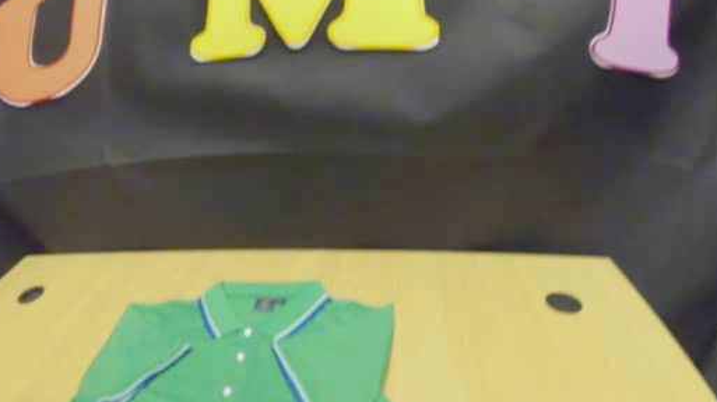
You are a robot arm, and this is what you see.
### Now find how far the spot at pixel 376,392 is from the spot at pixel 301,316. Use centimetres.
I get 18.3 cm.

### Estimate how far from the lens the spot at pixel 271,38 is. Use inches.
That's 23.9 in.

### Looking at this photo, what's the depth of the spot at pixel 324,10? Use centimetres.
I'd say 58.9 cm.

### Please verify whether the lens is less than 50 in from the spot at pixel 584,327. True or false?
true

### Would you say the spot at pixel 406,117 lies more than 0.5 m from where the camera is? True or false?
true

